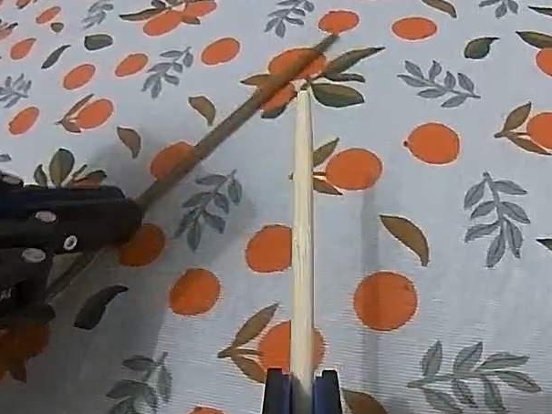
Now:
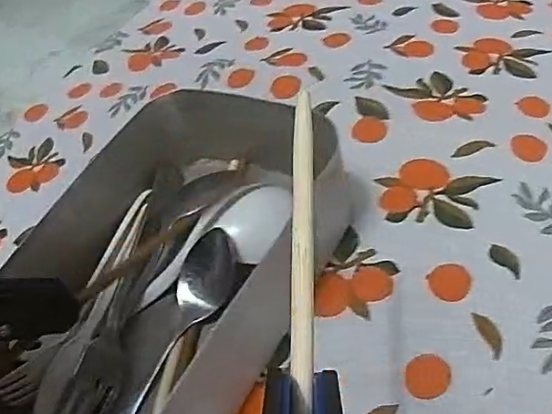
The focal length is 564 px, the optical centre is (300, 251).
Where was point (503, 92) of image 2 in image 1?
[31, 13]
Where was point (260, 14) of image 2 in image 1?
out of view
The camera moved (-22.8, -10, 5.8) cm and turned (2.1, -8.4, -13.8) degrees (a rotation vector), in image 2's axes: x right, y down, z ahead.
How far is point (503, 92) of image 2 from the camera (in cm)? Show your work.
Match in image 1: (31, 13)
Lens distortion: too large to triangulate
Estimated depth ≈ 33.1 cm
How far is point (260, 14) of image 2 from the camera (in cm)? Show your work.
Match in image 1: out of view, so can't triangulate
Estimated depth ≈ 44.5 cm
